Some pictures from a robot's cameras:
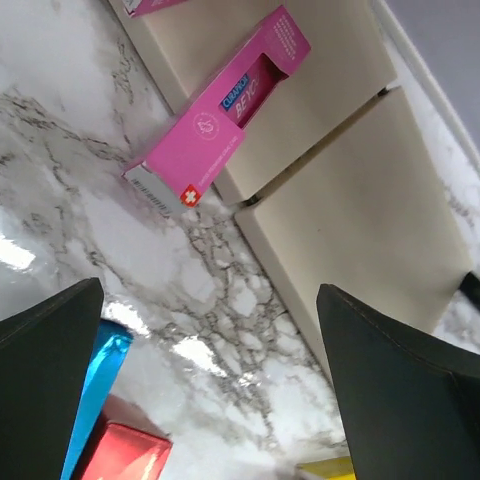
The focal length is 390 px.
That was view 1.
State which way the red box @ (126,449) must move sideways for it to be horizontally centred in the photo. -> right
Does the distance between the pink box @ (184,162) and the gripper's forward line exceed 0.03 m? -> No.
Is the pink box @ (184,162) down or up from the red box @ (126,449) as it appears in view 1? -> up
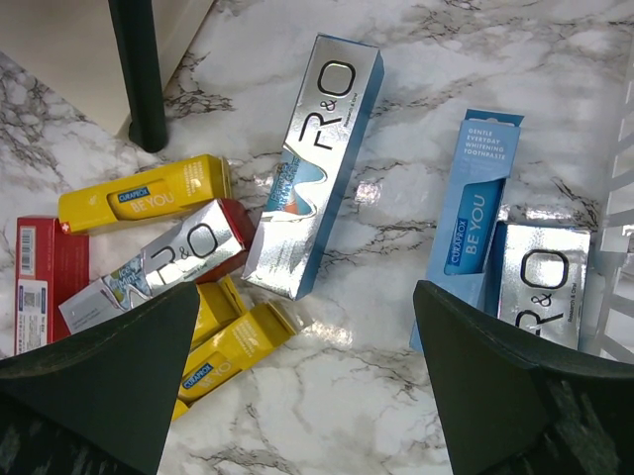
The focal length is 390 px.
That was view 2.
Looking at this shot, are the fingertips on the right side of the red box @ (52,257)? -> Yes.
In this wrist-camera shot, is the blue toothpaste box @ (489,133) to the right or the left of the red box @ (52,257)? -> right
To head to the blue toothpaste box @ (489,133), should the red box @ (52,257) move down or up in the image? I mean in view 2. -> up
